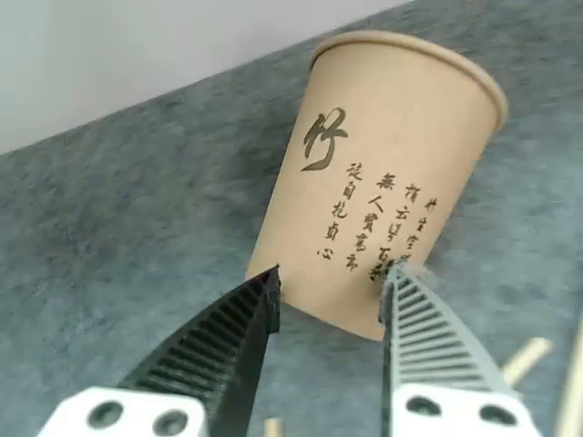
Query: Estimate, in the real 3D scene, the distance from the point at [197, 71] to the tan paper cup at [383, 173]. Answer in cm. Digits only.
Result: 15.0
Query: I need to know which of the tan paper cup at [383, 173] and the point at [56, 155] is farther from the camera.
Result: point at [56, 155]
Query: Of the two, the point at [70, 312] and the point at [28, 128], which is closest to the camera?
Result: point at [70, 312]
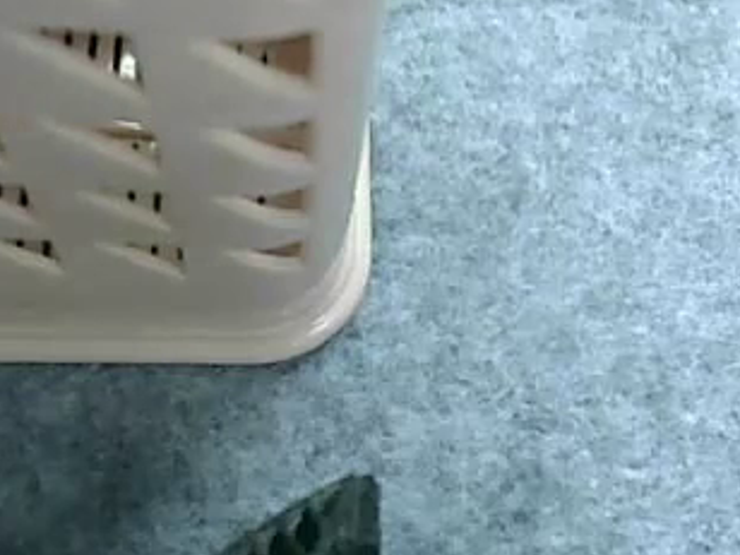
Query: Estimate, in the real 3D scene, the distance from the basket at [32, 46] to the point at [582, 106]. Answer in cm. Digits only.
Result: 11.9
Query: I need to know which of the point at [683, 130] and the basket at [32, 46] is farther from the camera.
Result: point at [683, 130]
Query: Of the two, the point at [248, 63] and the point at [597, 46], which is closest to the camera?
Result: point at [248, 63]
